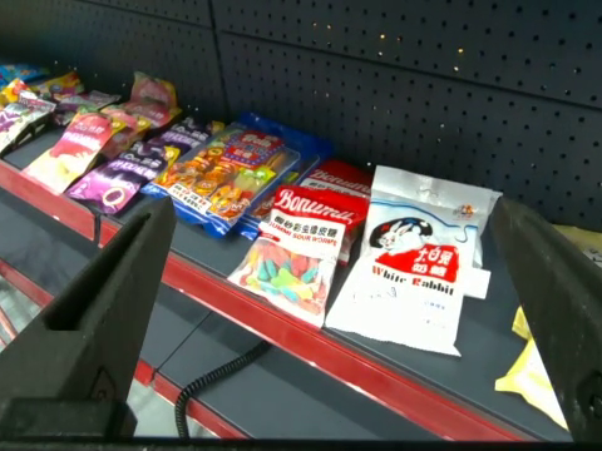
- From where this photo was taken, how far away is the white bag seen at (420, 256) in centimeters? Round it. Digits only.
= 45
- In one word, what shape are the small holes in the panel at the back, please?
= Round
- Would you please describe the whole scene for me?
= Colourful bags of candy are laid out along a dark shelf with a red front edge, including a White Rabbit bag and a Bonumm sour worms bag. A black perforated panel stands behind them, and a coiled black cable hangs below. The dark jaws of a gripper frame the view on both sides.
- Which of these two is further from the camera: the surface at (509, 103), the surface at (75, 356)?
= surface at (509, 103)
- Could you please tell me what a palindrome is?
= A palindrome is a word or phrase that reads the same forwards and backwards, such as "level".
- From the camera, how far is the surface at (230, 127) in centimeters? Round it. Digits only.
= 68
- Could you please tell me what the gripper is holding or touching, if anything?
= The gripper's jaws are open and it is not holding anything.
